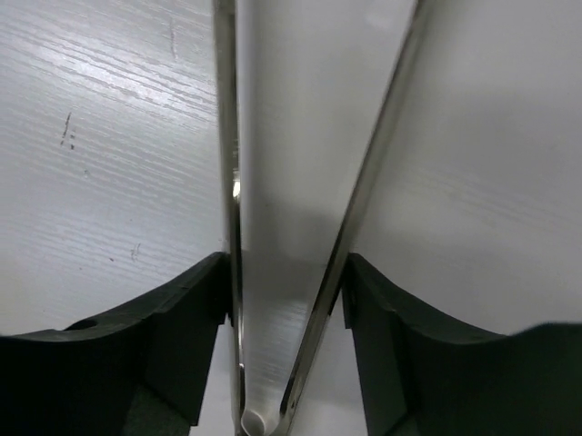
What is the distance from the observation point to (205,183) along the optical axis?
0.467 feet

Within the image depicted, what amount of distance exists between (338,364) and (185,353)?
8.5 cm

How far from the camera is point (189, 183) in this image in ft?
0.468

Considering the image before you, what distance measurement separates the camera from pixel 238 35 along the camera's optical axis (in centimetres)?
12.9

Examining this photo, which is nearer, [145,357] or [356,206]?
[145,357]

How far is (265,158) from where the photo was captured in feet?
0.459

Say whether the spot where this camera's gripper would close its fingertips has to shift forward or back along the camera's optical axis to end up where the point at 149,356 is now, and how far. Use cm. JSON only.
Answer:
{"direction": "back", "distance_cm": 7.2}

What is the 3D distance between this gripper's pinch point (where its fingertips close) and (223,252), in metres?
0.026

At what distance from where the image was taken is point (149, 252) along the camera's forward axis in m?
0.150

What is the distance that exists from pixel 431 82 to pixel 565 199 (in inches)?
2.87

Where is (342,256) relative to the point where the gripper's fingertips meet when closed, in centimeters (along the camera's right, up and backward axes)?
(2.4, 0.2, 0.0)

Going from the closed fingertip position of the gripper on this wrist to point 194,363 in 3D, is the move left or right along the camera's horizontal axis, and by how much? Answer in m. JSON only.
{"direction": "left", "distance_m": 0.026}

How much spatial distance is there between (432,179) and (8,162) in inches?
6.66

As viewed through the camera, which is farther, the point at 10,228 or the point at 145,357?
the point at 10,228

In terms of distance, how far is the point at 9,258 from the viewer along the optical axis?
15.1cm

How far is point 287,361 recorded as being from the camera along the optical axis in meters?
0.163

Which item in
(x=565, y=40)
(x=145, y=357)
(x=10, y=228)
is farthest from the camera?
(x=10, y=228)

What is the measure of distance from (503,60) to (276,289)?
0.410 feet

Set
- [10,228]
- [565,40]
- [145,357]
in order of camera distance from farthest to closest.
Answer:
[10,228] > [565,40] > [145,357]

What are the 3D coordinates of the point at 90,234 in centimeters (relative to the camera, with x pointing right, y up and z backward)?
(-8.8, -0.8, -14.8)

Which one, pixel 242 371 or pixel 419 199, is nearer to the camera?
pixel 419 199

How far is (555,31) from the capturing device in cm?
12.7

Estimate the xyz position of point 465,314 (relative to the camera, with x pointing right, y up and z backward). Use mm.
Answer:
(73, -44, -156)

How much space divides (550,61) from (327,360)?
150mm

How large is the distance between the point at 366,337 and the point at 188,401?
0.182ft

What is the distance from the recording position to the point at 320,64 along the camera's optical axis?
131mm

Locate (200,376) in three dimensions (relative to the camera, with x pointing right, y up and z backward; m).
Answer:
(-0.032, -0.053, -0.116)
